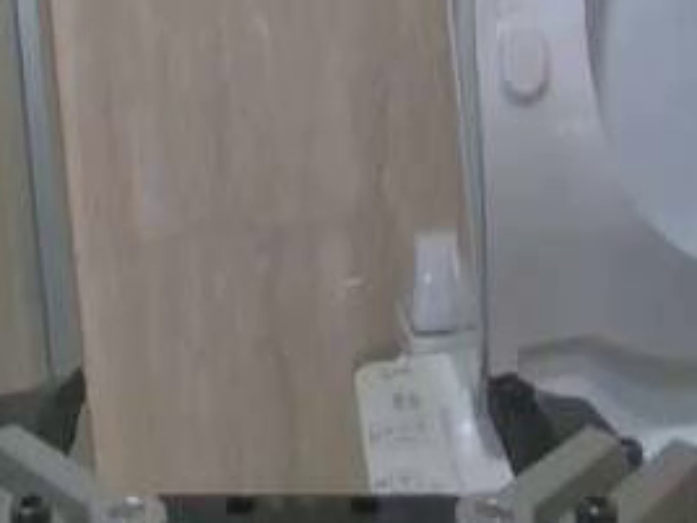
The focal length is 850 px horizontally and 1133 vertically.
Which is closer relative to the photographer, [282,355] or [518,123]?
[518,123]

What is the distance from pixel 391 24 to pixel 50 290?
0.445m

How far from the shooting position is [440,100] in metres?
0.974

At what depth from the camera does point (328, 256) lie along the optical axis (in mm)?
975

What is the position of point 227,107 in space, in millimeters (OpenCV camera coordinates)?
(-144, -134, 958)

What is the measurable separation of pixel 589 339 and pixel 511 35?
0.590 feet

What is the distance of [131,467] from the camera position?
96.1cm

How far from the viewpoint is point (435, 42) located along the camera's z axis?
0.965 metres

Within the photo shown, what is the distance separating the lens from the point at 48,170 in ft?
2.966

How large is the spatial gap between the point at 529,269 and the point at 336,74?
15.82 inches

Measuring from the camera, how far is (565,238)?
62.0 centimetres

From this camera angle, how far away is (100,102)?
3.098 ft

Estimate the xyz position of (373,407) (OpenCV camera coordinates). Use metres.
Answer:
(0.016, 0.089, 0.725)

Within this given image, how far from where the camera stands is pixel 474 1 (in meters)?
0.621

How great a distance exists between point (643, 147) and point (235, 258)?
1.508ft

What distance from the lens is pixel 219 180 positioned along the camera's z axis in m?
0.961

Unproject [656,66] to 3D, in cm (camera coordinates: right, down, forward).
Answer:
(24.2, -11.9, 69.5)

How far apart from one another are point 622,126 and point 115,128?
551 millimetres

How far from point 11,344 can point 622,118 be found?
60.5 cm
